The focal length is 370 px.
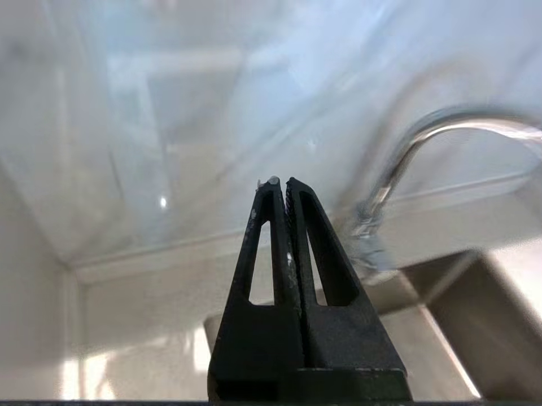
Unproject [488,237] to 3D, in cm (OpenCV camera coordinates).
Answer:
(39.6, 6.3, 69.3)

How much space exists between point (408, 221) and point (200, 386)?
18.08 inches

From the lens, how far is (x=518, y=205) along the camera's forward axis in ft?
2.48

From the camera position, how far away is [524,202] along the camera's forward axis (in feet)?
2.49

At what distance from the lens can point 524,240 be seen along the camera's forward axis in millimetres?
700

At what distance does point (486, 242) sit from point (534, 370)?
8.46 inches

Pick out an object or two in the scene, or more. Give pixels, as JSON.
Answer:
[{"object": "blurred faucet", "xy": [454, 122]}, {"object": "marble backsplash", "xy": [127, 113]}]

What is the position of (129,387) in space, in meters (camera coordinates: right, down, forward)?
(-0.165, 0.215, 0.417)

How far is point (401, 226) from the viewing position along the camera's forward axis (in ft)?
2.22

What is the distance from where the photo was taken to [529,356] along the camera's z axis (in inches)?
24.16

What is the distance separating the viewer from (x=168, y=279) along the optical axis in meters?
0.53

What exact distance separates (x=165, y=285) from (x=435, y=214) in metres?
0.51

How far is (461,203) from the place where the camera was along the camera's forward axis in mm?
737

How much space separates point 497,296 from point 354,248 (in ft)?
0.99

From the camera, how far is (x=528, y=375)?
0.62 m
